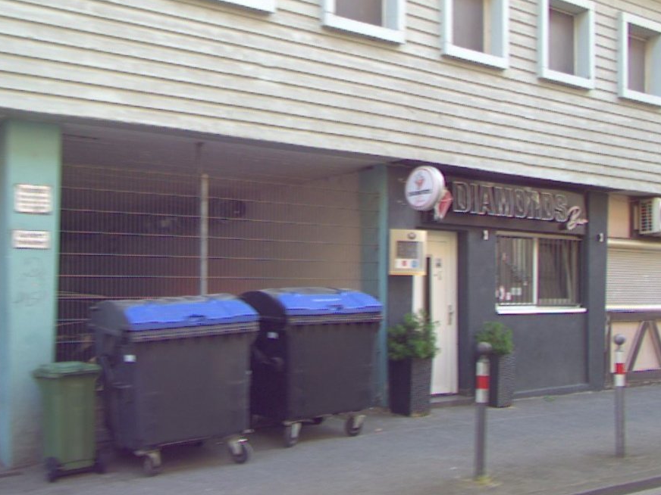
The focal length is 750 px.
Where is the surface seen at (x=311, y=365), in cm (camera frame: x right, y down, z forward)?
(-19, 110, 724)

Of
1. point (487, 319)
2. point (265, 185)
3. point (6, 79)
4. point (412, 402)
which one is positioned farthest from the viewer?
point (265, 185)

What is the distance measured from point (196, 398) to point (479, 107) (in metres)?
5.64

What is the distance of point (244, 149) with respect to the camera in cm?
854

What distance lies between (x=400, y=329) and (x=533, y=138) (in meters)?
3.35

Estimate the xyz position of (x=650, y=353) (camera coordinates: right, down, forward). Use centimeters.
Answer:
(505, 167, 1330)

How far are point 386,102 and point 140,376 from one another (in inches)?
179

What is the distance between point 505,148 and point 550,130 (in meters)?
1.06

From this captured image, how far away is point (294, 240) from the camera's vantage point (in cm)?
1079

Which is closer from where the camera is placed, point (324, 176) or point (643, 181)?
point (324, 176)

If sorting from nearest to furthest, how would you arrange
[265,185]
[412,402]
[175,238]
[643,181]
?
[412,402] → [265,185] → [643,181] → [175,238]

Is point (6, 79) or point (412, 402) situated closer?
point (6, 79)

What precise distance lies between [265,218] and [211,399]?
17.4 ft

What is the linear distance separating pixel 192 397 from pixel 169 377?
305 millimetres

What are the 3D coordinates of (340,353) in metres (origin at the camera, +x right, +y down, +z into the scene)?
(0.08, 1.01, 7.50)

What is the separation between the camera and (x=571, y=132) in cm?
1147

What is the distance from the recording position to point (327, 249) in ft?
33.4

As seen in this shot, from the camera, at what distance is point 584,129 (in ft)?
37.9

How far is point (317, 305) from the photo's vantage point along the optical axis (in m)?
7.33

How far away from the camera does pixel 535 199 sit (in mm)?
11147

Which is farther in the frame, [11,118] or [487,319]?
[487,319]

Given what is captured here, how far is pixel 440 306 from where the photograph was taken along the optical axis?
10.3 metres

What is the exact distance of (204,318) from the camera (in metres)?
6.24
